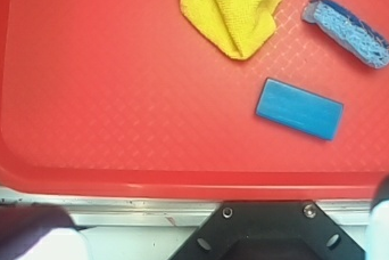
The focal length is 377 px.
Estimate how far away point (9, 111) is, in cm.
28.4
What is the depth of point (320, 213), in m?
0.259
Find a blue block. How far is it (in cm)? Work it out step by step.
Location: (297, 108)
Endpoints: (260, 95), (338, 123)
Span in pixels = sqrt((338 - 260)^2 + (123 - 95)^2) = 83 px
Real span: about 6.0 cm
Distance = focal length * real span / span in pixels = 377 * 6.0 / 83 = 27.3 cm
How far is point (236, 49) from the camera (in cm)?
28.1
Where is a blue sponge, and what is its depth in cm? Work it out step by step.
Location: (348, 33)
Endpoints: (340, 45), (358, 19)
Span in pixels = sqrt((358 - 340)^2 + (45 - 19)^2) = 32 px
Real span: about 2.3 cm
Distance = focal length * real span / span in pixels = 377 * 2.3 / 32 = 27.1 cm
